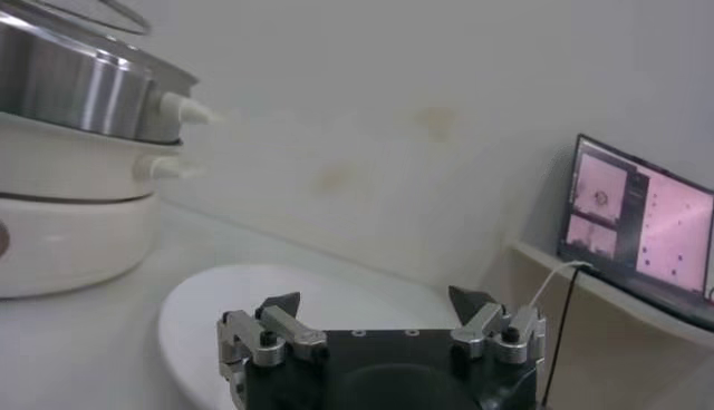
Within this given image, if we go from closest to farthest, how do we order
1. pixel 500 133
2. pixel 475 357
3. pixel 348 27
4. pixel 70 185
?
pixel 475 357
pixel 70 185
pixel 348 27
pixel 500 133

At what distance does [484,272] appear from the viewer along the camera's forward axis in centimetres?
79.2

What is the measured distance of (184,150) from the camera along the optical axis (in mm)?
672

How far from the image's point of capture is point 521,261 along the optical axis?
0.744 meters

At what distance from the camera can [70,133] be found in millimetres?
272

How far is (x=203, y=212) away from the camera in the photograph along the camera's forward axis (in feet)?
2.257

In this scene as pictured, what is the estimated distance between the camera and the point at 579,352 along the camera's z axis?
56.6 cm

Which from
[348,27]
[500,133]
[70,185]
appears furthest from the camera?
[500,133]

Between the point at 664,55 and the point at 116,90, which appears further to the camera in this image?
the point at 664,55

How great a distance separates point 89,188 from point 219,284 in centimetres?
15.9

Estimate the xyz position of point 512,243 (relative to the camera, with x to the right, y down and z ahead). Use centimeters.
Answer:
(32.3, 6.7, 77.6)

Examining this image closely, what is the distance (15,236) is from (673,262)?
3.350 ft

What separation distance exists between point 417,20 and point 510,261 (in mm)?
521

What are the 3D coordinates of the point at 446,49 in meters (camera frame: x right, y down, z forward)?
(0.167, -0.312, 0.705)

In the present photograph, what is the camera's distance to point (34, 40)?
24.4cm

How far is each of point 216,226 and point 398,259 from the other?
358 millimetres

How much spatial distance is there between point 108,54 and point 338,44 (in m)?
0.466

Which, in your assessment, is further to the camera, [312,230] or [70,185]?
[312,230]

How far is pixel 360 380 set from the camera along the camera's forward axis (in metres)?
0.130

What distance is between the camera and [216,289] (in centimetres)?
39.9

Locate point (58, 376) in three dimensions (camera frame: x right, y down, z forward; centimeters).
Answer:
(-20.1, 11.0, 24.3)

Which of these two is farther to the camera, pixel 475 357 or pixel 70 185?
pixel 70 185

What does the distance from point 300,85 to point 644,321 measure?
63.5cm
